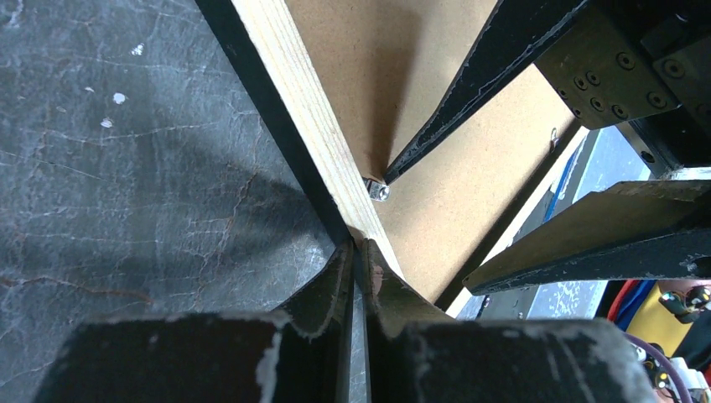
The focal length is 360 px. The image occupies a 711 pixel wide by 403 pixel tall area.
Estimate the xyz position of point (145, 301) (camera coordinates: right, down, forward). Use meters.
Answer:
(-0.068, 0.031, 0.114)

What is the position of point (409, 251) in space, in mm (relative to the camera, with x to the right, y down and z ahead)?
(26, 26, 194)

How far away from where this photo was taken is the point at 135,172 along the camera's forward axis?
10.2cm

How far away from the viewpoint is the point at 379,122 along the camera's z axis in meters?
0.15

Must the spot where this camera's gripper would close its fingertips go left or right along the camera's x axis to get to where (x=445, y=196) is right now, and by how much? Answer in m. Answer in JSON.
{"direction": "right", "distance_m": 0.049}

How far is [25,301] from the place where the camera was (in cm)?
9.3

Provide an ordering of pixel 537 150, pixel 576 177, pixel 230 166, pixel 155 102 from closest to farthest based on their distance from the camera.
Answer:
pixel 155 102, pixel 230 166, pixel 537 150, pixel 576 177

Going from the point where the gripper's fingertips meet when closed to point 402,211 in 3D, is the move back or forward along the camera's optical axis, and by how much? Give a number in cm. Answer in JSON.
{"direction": "forward", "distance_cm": 3.1}

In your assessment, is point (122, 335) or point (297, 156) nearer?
point (122, 335)

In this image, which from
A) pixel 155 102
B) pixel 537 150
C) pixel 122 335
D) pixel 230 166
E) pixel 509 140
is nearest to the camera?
pixel 122 335

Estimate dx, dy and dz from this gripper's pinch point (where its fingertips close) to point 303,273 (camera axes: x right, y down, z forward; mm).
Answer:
(-23, 12, 8)

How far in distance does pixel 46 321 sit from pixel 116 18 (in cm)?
8.2

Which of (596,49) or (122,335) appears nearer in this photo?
(122,335)

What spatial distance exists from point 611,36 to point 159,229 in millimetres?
148

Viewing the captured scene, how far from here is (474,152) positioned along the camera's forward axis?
211 millimetres

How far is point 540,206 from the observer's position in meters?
0.34

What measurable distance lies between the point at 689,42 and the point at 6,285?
0.596 ft

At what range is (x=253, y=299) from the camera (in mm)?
143

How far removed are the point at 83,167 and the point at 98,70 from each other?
0.03 metres

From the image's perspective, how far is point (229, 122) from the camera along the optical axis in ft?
0.38

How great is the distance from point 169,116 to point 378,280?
7.6 cm

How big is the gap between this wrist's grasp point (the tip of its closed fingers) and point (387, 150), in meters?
0.05

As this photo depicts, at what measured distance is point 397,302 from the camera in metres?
0.08

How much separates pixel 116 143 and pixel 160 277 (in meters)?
0.04

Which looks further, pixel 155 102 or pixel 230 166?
pixel 230 166

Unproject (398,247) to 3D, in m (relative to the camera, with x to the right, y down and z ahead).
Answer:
(0.019, 0.023, 0.186)

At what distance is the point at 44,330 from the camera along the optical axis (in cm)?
9.7
